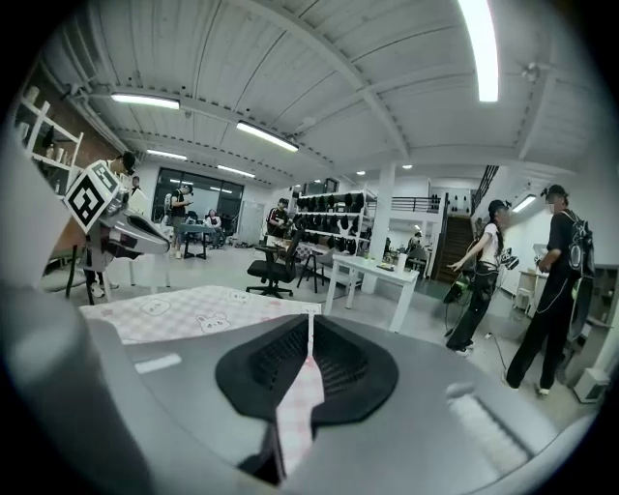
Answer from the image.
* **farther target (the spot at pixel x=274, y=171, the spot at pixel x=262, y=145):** The spot at pixel x=274, y=171
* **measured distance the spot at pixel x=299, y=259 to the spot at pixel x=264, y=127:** 2.8 m
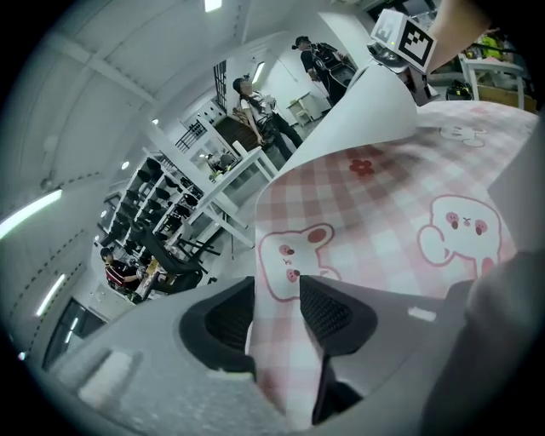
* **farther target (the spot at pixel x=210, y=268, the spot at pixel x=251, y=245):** The spot at pixel x=210, y=268
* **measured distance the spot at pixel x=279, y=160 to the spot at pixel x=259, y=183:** 0.7 m
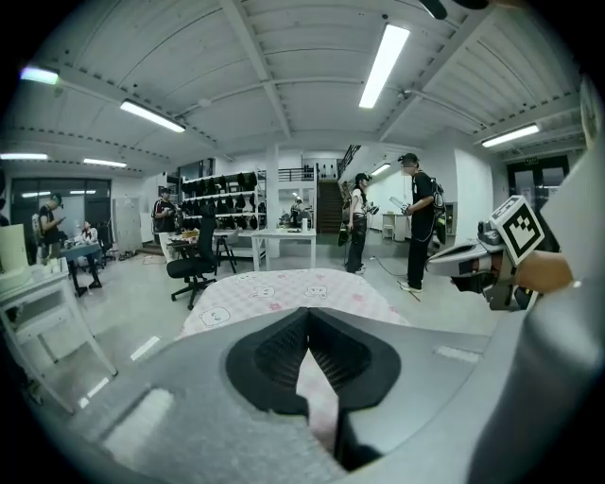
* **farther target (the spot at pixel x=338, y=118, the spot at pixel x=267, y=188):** The spot at pixel x=267, y=188
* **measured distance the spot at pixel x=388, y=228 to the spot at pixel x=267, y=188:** 3.6 m
